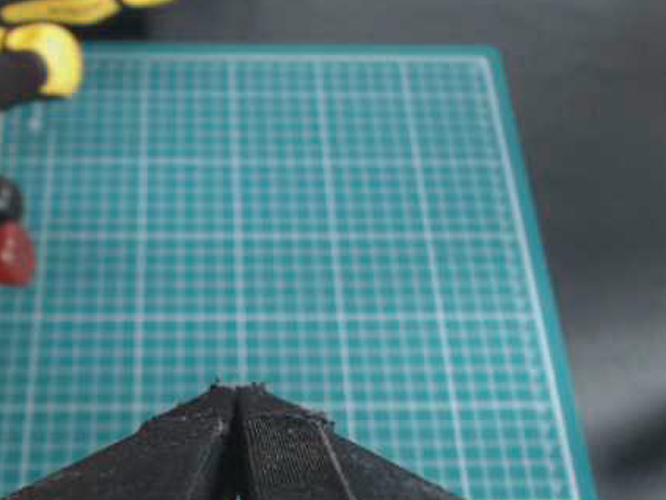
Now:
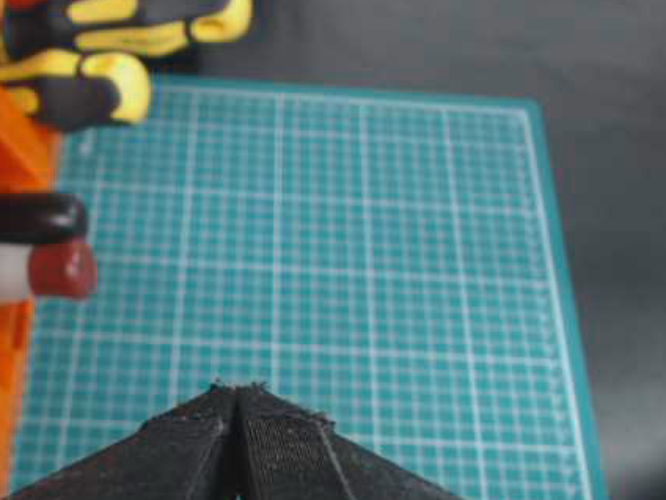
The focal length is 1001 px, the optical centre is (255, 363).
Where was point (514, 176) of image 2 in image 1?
[477, 126]
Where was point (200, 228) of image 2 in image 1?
[155, 200]
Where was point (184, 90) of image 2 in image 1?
[133, 57]
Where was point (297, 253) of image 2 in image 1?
[258, 220]
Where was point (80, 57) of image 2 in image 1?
[5, 31]
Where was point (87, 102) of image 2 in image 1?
[15, 78]
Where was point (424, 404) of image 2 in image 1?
[396, 367]
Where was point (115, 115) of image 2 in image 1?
[44, 90]
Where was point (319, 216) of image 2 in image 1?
[279, 179]
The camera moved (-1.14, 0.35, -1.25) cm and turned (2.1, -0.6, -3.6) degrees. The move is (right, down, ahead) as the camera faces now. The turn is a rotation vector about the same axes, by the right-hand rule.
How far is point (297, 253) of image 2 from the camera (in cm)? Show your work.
Match in image 1: (258, 220)
Lens distortion: small
With the camera's turn undone = (258, 220) rotated by (-2.1, 0.6, 3.6) degrees = (276, 258)
Parallax in x = 276 - 297 = -21 px
Pixels from centre = 276 - 255 = 21 px
Depth = (focal length × move right - pixels from centre × move ahead) / parallax = (1001 × (-1.14) - 21 × (-1.25)) / (-21) = (-1141.14 - (-26.25)) / (-21) = -1114.89 / (-21) = 53.1 cm
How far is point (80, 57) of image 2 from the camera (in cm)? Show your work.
Match in image 1: (5, 31)
Lens distortion: small
With the camera's turn undone = (5, 31) rotated by (-2.1, 0.6, 3.6) degrees = (39, 58)
Parallax in x = 39 - 80 = -41 px
Pixels from centre = 39 - 255 = -216 px
Depth = (focal length × move right - pixels from centre × move ahead) / parallax = (1001 × (-1.14) - (-216) × (-1.25)) / (-41) = (-1141.14 - 270) / (-41) = -1411.14 / (-41) = 34.4 cm
